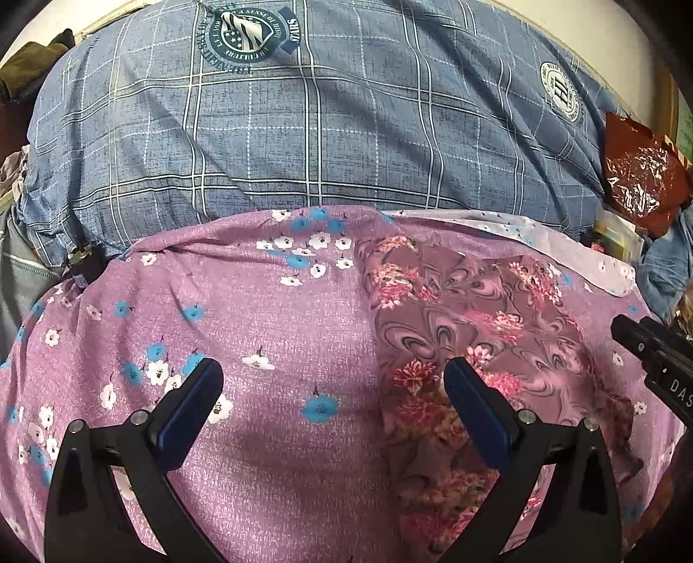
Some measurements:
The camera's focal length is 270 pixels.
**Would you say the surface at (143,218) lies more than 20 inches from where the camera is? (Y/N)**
N

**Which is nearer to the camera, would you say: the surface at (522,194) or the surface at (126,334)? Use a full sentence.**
When the surface at (522,194) and the surface at (126,334) are compared by distance to the camera, the closer is the surface at (126,334).

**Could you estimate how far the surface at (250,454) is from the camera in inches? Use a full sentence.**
From where the picture was taken, the surface at (250,454) is about 5.3 inches away.

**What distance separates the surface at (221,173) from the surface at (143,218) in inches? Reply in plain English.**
Straight-line distance, the surface at (221,173) to the surface at (143,218): 5.1 inches.

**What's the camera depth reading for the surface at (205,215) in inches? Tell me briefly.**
The camera depth at the surface at (205,215) is 11.5 inches.

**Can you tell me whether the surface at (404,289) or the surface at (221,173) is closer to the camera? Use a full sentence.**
Between the surface at (404,289) and the surface at (221,173), the one more in the foreground is the surface at (404,289).

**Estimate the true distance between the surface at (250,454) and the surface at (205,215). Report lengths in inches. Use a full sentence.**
The surface at (250,454) and the surface at (205,215) are 10.5 inches apart.

